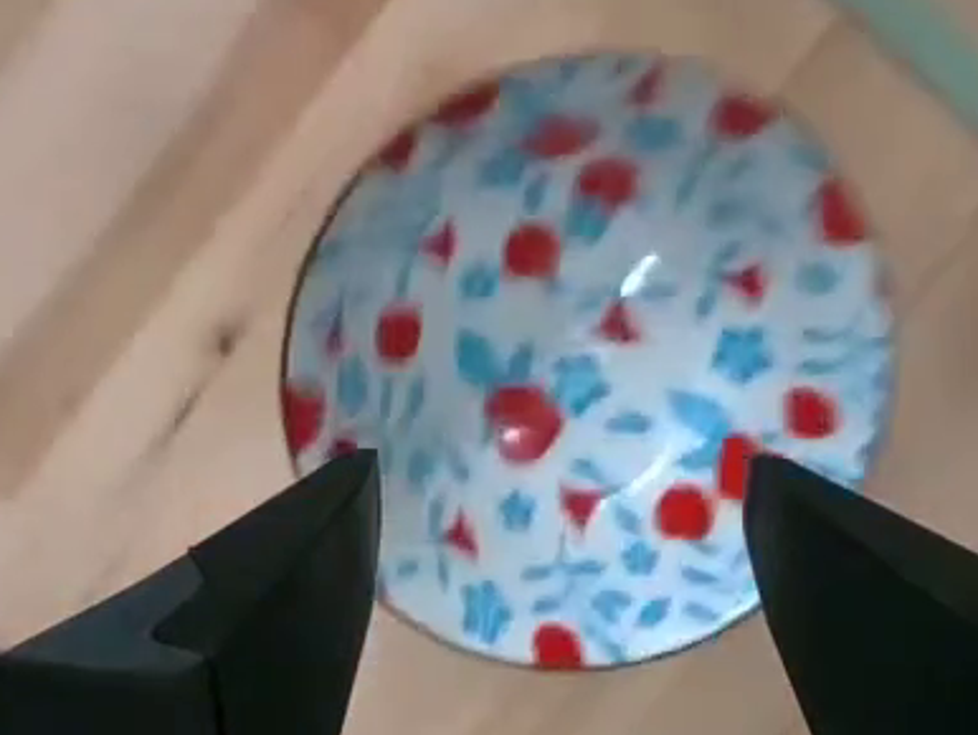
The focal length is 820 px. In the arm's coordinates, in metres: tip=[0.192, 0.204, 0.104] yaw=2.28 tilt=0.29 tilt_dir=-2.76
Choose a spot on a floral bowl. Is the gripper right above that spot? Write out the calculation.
Floral bowl: pixel (591, 348)
Going straight down, the gripper lands at: (514, 406)
Offset right in the image ~ 0.020 m
Offset up in the image ~ 0.014 m
Image right, in the arm's axes = (cos(yaw), sin(yaw)) = (cos(2.28), sin(2.28)) = (-0.651, 0.759)
Image up, in the arm's axes = (-sin(yaw), cos(yaw)) = (-0.759, -0.651)
Move = offset right * image right + offset up * image up = 0.020 * (-0.651, 0.759) + 0.014 * (-0.759, -0.651) = (-0.024, 0.006) m
Target = tip + move = (0.192, 0.204) + (-0.024, 0.006) = (0.168, 0.210) m
Length of the move = sqrt((-0.024)**2 + 0.006**2) = 0.025 m
Lined up (within 0.02 m)? 0.025 >= 0.02, so no
